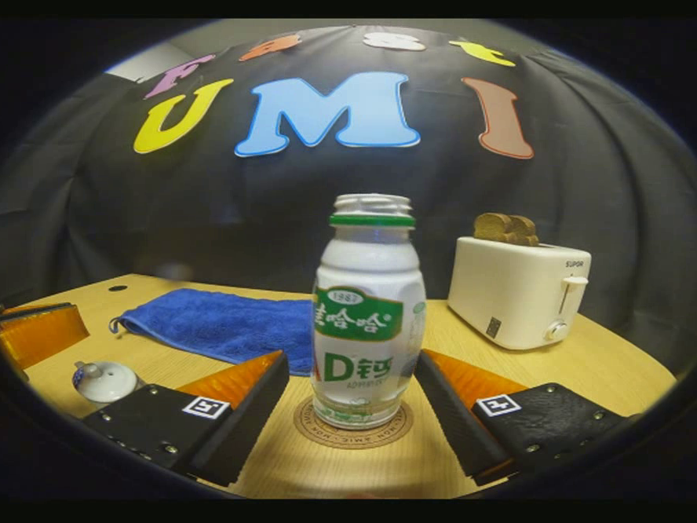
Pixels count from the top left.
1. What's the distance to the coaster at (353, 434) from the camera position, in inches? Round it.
5
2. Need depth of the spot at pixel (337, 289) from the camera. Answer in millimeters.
102
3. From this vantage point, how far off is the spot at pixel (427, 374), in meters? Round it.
0.11
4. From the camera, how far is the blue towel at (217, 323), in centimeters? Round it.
25
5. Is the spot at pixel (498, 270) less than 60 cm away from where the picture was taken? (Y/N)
Y
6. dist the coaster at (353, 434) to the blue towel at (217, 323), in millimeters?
219
